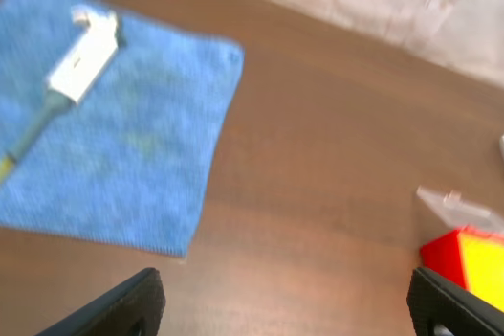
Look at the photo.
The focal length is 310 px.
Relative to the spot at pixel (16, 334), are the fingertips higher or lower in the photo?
higher
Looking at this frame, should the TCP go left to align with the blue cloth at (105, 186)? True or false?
true
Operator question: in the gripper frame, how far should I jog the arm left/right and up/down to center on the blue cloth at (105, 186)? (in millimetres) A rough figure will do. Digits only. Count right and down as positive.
[-177, 68]
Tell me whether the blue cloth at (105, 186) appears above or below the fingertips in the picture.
above
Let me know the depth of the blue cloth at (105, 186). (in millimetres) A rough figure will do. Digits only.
295
